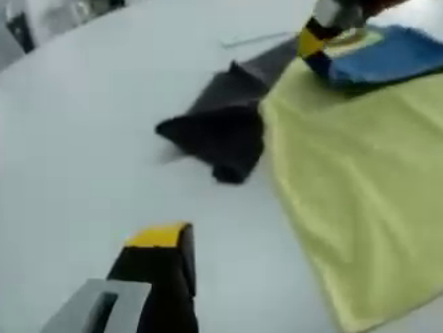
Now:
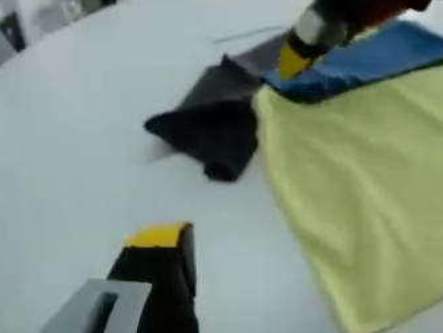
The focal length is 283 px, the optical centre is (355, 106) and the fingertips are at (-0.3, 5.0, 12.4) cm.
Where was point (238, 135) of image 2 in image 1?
[245, 139]
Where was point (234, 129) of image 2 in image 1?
[242, 134]
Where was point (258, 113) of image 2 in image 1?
[265, 118]
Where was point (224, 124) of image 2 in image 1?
[231, 129]
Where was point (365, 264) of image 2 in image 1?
[362, 262]
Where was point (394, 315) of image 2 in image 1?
[388, 311]
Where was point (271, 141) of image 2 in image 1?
[277, 145]
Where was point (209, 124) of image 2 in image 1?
[217, 129]
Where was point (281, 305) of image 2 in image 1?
[282, 302]
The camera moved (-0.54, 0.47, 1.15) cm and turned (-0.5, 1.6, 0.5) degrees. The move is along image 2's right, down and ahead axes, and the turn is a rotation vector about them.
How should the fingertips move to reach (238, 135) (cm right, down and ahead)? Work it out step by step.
Same point in image 1: (245, 139)
Lens distortion: small
Without the rotation = (245, 139) rotated by (0.5, -1.6, -0.5) degrees = (236, 138)
Shift in y = 138 - 135 = 3 px, too small to triangulate
Depth ≈ 26.2 cm
Right of the camera ≈ -11.5 cm
Down from the camera ≈ 2.8 cm
Offset = (right, down, depth) - fingertips = (-11.5, 2.8, 26.2) - (-0.3, 5.0, 12.4) = (-11.2, -2.2, 13.8) cm
Between the fingers? no
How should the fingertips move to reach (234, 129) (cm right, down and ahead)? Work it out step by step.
Same point in image 1: (242, 134)
Lens distortion: small
Without the rotation = (242, 134) rotated by (0.5, -1.6, -0.5) degrees = (233, 133)
Shift in y = 133 - 129 = 4 px, too small to triangulate
Depth ≈ 26.6 cm
Right of the camera ≈ -12.1 cm
Down from the camera ≈ 2.4 cm
Offset = (right, down, depth) - fingertips = (-12.1, 2.4, 26.6) - (-0.3, 5.0, 12.4) = (-11.8, -2.6, 14.2) cm
Between the fingers? no
